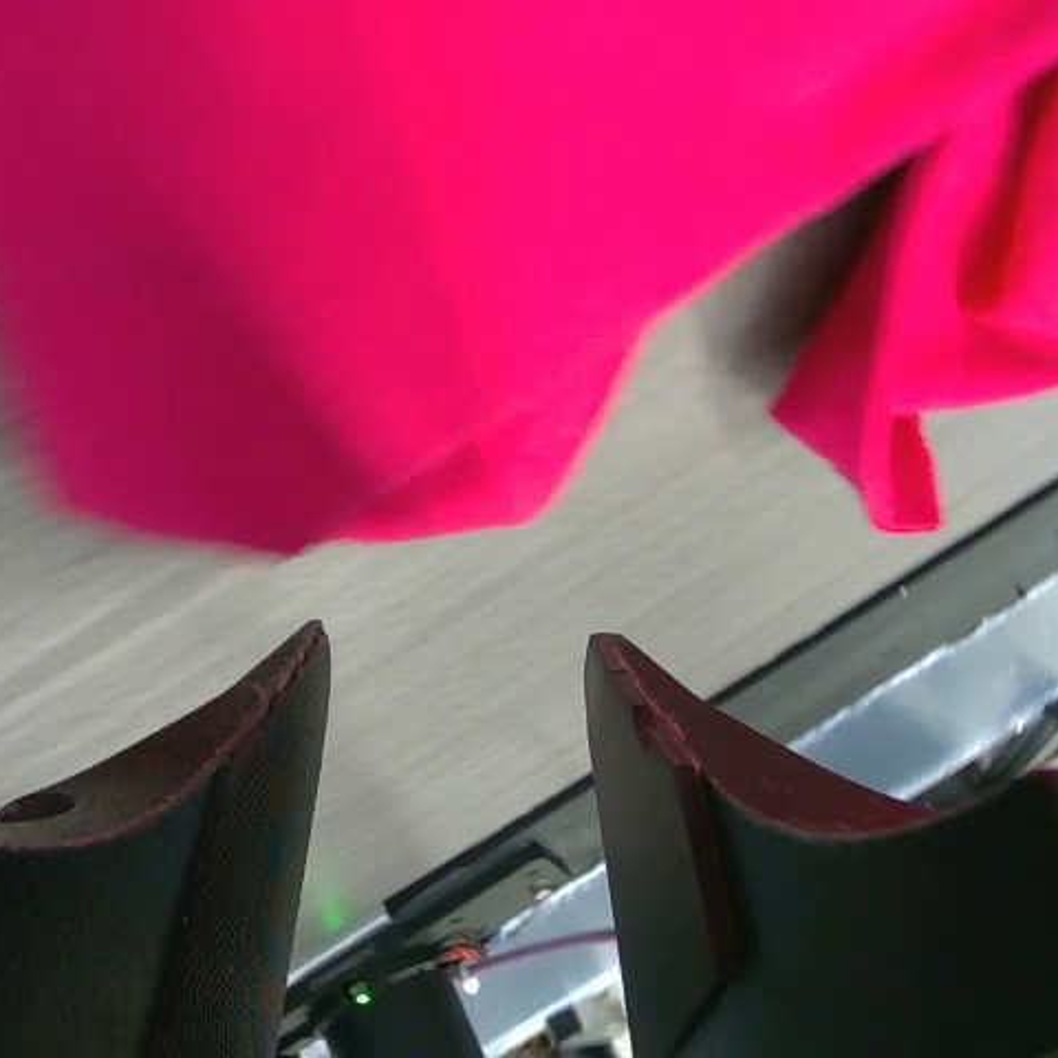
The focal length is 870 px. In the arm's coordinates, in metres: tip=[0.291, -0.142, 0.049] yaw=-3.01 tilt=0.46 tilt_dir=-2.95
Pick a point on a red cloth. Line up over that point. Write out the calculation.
Red cloth: at (327, 263)
Where the gripper would land: (387, 511)
Offset right in the picture ~ -0.006 m
Offset up in the picture ~ 0.057 m
Picture right, in the arm's axes = (cos(yaw), sin(yaw)) = (cos(-3.01), sin(-3.01)) = (-0.991, -0.131)
Picture up, in the arm's axes = (-sin(yaw), cos(yaw)) = (0.131, -0.991)
Move = offset right * picture right + offset up * picture up = -0.006 * (-0.991, -0.131) + 0.057 * (0.131, -0.991) = (0.013, -0.056) m
New position = tip + move = (0.291, -0.142) + (0.013, -0.056) = (0.304, -0.198) m
Distance to move = sqrt(0.013**2 + (-0.056)**2) = 0.057 m
Lined up to begin with (within 0.02 m)? 0.057 >= 0.02, so no
